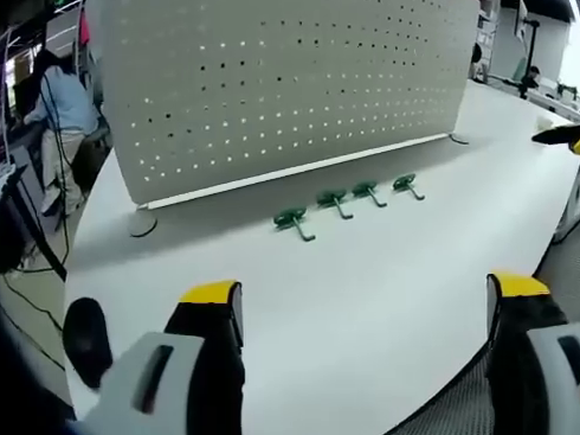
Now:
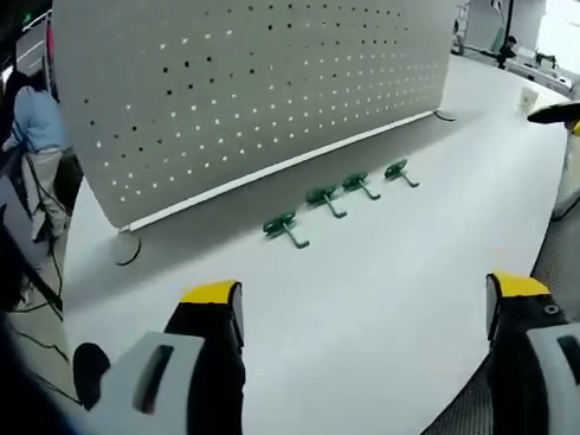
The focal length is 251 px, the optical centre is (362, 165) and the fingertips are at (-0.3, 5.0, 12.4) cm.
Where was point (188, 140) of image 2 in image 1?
[215, 134]
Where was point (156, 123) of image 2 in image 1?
[188, 114]
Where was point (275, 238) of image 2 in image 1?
[284, 230]
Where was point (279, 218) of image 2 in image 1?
[290, 212]
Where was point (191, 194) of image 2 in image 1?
[210, 184]
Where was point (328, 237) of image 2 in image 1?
[335, 236]
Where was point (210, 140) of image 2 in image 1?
[235, 136]
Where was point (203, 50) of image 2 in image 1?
[235, 55]
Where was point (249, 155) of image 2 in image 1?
[269, 156]
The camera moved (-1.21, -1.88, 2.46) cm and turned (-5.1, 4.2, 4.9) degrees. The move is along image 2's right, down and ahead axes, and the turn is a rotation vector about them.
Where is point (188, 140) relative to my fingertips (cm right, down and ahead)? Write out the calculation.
In image 1: (215, 134)
Lens distortion: too large to triangulate
Estimated depth ≈ 24.4 cm
Right of the camera ≈ -20.6 cm
Down from the camera ≈ -3.0 cm
Offset = (right, down, depth) - fingertips = (-20.6, -3.0, 24.4) - (-0.3, 5.0, 12.4) = (-20.3, -8.0, 12.0) cm
If I closed now, would that point be between the fingertips? no
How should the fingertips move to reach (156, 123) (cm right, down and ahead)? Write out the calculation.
In image 1: (188, 114)
Lens distortion: too large to triangulate
Estimated depth ≈ 20.5 cm
Right of the camera ≈ -22.8 cm
Down from the camera ≈ -4.7 cm
Offset = (right, down, depth) - fingertips = (-22.8, -4.7, 20.5) - (-0.3, 5.0, 12.4) = (-22.5, -9.7, 8.1) cm
If I closed now, would that point be between the fingertips? no
